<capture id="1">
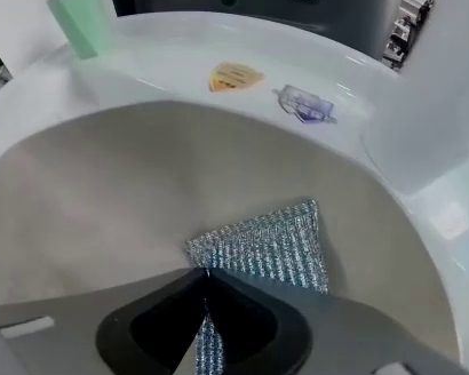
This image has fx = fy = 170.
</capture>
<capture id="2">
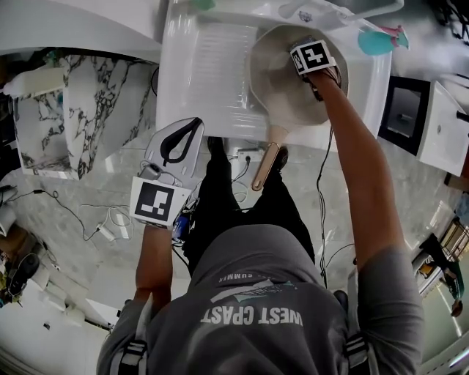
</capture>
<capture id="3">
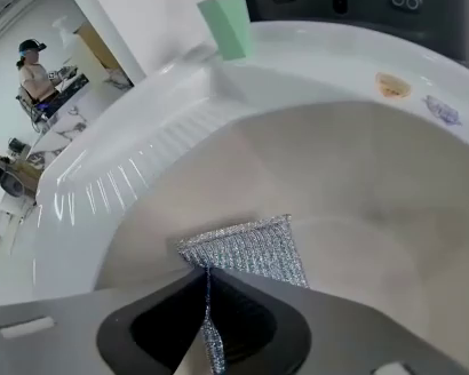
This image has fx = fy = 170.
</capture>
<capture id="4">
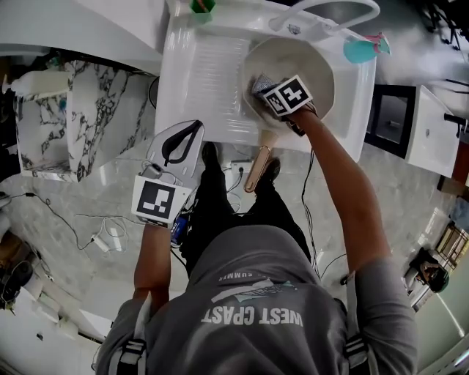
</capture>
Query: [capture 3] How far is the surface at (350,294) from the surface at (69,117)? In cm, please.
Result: 77.5 centimetres
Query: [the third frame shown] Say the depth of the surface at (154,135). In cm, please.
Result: 25.2 centimetres
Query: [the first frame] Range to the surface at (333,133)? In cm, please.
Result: 9.7 centimetres
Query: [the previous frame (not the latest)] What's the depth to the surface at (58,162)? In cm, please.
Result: 21.1 centimetres
